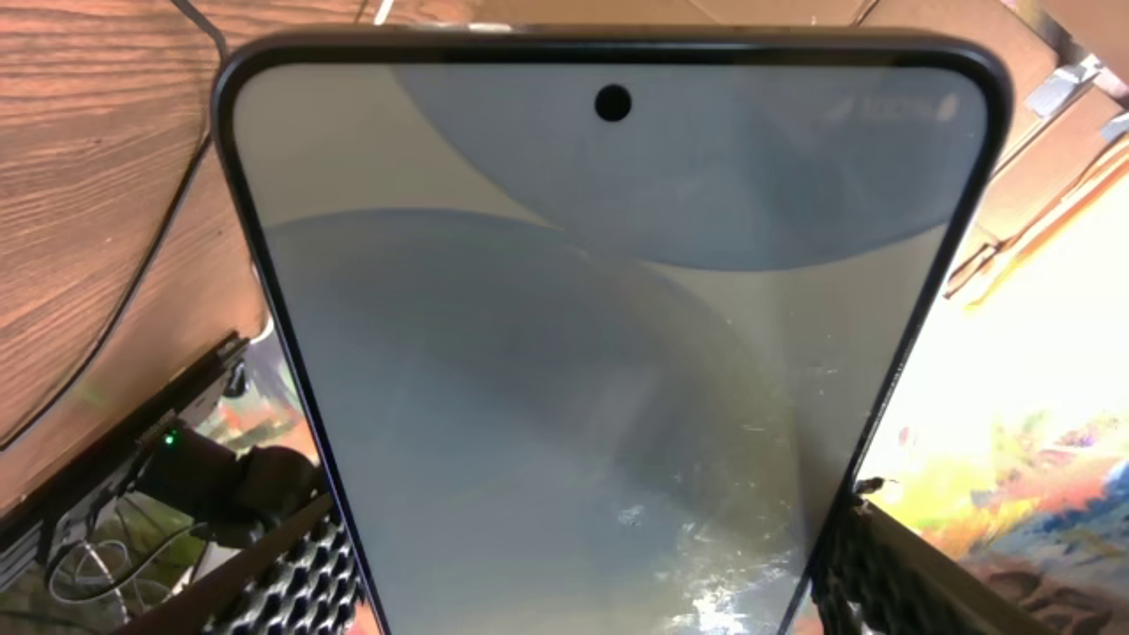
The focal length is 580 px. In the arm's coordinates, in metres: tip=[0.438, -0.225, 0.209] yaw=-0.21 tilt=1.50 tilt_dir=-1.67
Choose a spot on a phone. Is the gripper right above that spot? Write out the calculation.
Phone: pixel (605, 231)
Going straight down, the gripper lands at: (560, 521)
Error right in the picture: about 0.046 m
Error up in the picture: about 0.018 m
Picture right, in the arm's axes = (cos(yaw), sin(yaw)) = (cos(-0.21), sin(-0.21)) = (0.978, -0.208)
Picture up, in the arm's axes = (-sin(yaw), cos(yaw)) = (0.208, 0.978)
Move = error right * picture right + error up * picture up = 0.046 * (0.978, -0.208) + 0.018 * (0.208, 0.978) = (0.049, 0.008) m
Target = tip + move = (0.438, -0.225) + (0.049, 0.008) = (0.487, -0.217) m
Length of the move = sqrt(0.049^2 + 0.008^2) = 0.050 m
Lined up (within 0.02 m)? 0.050 >= 0.02, so no
